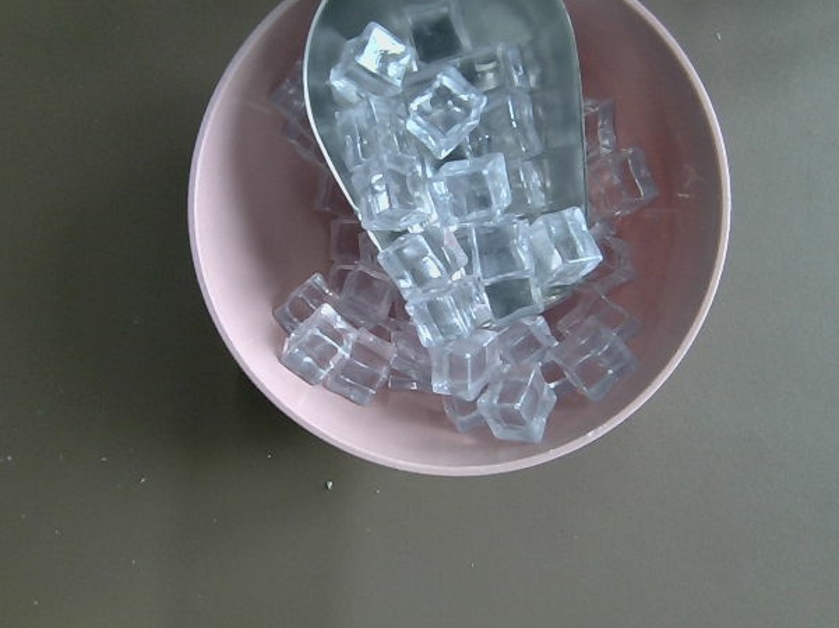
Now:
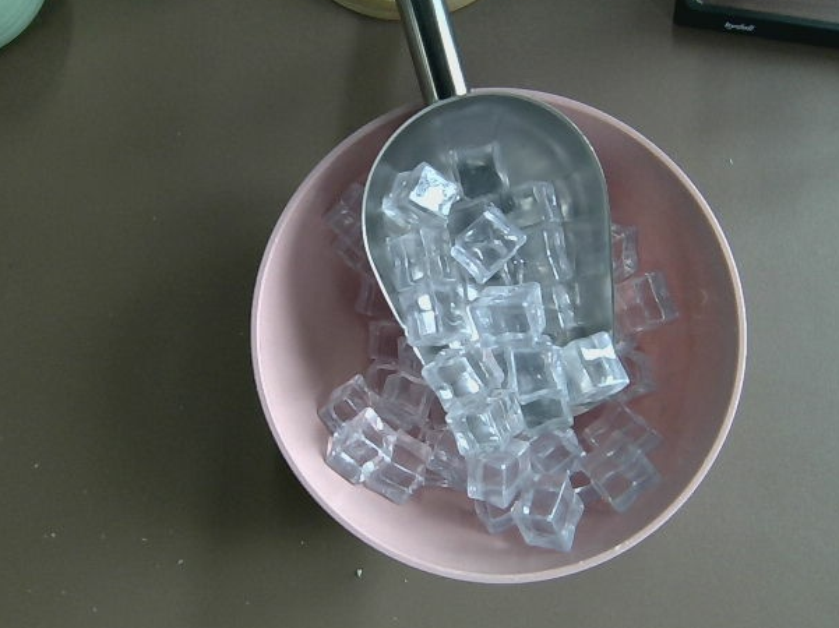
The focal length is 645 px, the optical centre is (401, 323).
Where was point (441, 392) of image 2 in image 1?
[401, 281]
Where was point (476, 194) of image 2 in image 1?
[433, 59]
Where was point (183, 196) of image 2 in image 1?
[125, 93]
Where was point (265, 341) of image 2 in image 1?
[207, 230]
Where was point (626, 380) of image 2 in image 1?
[599, 256]
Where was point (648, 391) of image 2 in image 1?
[627, 279]
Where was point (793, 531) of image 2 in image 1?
[780, 427]
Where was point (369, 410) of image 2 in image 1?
[326, 307]
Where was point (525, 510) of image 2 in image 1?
[493, 400]
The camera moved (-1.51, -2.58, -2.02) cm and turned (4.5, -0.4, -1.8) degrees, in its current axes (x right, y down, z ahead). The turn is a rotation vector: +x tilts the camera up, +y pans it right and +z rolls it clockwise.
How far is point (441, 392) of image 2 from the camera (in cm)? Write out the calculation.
In image 1: (401, 281)
Lens distortion: small
Without the rotation = (401, 281) rotated by (-4.5, 0.4, 1.8) degrees = (406, 332)
Disparity in y = 332 - 392 = -60 px
Pixels from centre = 332 - 323 = 9 px
Depth = (focal length * move down - pixels from centre * move ahead) / disparity = (645 * (-2.58) - 9 * (-2.02)) / (-60) = (-1664.1 - (-18.18)) / (-60) = -1645.92 / (-60) = 27.4 cm
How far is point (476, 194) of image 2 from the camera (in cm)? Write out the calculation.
In image 1: (433, 59)
Lens distortion: small
Without the rotation = (433, 59) rotated by (-4.5, 0.4, 1.8) degrees = (444, 117)
Disparity in y = 117 - 194 = -77 px
Pixels from centre = 117 - 323 = -206 px
Depth = (focal length * move down - pixels from centre * move ahead) / disparity = (645 * (-2.58) - (-206) * (-2.02)) / (-77) = (-1664.1 - 416.12) / (-77) = -2080.22 / (-77) = 27.0 cm
